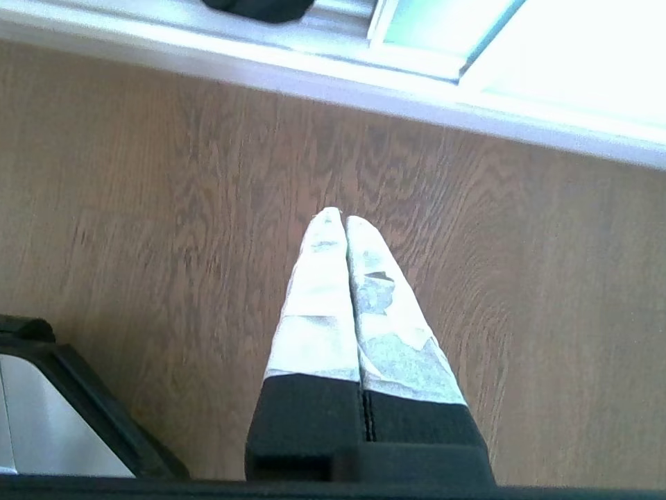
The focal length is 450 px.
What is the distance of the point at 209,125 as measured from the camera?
0.651 m

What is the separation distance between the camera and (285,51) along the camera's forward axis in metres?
0.600

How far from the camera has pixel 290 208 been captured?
0.658 metres

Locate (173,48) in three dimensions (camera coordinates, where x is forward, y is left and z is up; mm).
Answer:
(597, 219, 276)

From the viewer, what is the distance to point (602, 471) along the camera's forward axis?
27.81 inches

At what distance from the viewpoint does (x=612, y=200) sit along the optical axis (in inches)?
29.04

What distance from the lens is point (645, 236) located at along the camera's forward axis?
0.743 meters

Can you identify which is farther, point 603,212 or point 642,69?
point 603,212

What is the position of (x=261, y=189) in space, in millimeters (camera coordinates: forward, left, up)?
(654, 107, 88)

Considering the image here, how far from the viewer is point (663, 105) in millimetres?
578

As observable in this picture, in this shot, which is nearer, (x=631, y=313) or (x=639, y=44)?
(x=639, y=44)

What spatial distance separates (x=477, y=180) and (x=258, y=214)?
0.340m

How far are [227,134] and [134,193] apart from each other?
0.160 m

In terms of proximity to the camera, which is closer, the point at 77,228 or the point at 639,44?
the point at 639,44

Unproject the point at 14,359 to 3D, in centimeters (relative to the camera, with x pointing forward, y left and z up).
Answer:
(36.1, 27.2, -9.4)

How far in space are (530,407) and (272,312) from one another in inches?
16.40

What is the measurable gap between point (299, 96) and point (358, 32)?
12.3 centimetres

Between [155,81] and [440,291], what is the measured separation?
529 mm

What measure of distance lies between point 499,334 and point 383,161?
31.5 cm

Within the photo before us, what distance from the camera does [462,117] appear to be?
67.8cm

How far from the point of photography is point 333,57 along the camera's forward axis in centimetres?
60.9
